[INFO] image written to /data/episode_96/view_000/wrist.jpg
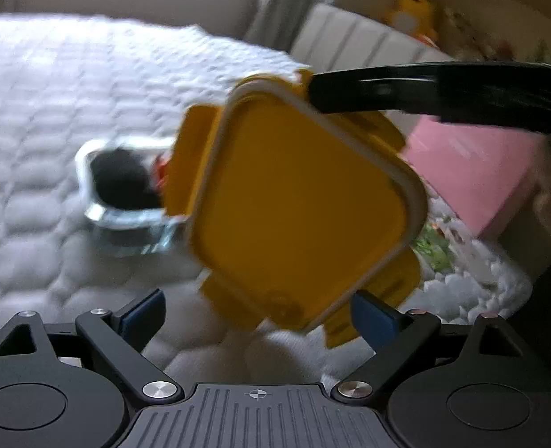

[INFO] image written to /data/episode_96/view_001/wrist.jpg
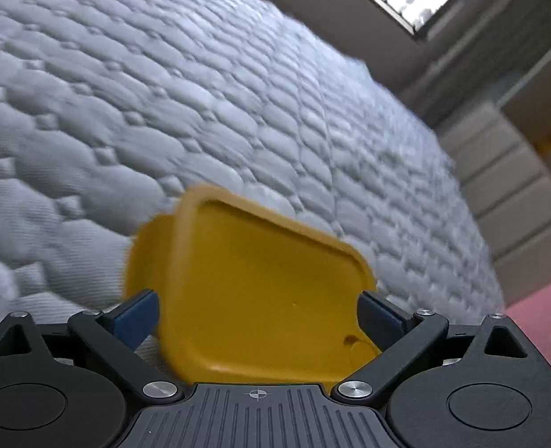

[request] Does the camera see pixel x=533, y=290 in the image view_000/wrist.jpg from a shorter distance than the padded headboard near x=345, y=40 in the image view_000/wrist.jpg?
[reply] yes
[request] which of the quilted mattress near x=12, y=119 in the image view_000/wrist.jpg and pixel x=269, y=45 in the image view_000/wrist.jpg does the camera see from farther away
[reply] Pixel x=269, y=45 in the image view_000/wrist.jpg sits farther back.
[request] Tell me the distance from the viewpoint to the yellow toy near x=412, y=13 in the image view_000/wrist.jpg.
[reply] The camera is 1374 millimeters from the yellow toy near x=412, y=13 in the image view_000/wrist.jpg.
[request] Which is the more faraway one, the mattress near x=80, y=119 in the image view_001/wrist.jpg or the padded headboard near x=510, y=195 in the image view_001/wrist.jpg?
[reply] I think the padded headboard.
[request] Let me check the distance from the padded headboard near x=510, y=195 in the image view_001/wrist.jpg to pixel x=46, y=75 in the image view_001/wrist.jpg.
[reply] The distance is about 1269 millimeters.
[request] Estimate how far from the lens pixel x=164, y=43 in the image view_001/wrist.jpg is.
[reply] Looks like 451 millimeters.
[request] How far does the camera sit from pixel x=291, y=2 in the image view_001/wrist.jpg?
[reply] Depth: 1676 millimeters.
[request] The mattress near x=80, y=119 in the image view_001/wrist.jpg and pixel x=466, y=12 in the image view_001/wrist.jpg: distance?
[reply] Roughly 2268 millimeters in a straight line.
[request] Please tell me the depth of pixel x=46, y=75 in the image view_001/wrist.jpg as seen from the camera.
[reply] About 273 millimeters from the camera.
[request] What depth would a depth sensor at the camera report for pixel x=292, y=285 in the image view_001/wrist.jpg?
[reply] Its depth is about 238 millimeters.
